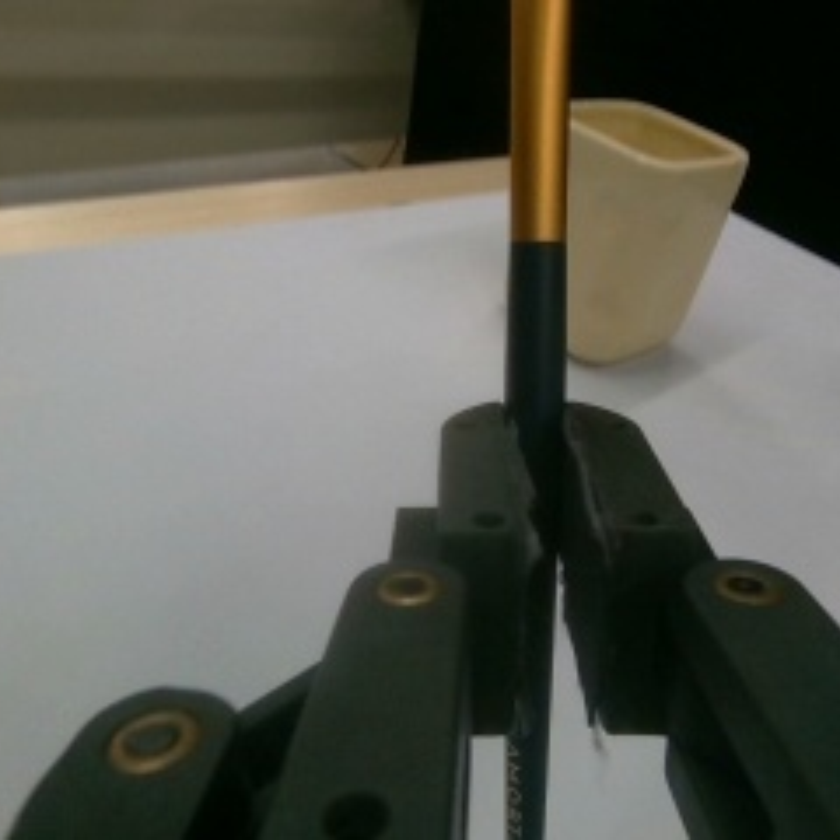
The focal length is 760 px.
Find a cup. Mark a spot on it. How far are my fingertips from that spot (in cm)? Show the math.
Where the fingertips would meet: pixel (527, 471), depth ~ 11.4 cm
Cup: pixel (656, 166), depth ~ 32.8 cm
Forward = object depth - fingertip depth = 32.8 - 11.4 = 21.4 cm
Right of the fingertips ~ 7.4 cm
Down from the fingertips ~ -11.8 cm
Straight-line distance = sqrt(forward**2 + right**2 + down**2) = sqrt(21.4**2 + 7.4**2 + (-11.8)**2) = 25.5 cm
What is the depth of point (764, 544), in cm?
31.2
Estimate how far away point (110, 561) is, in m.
0.244
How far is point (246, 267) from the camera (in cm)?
41.1
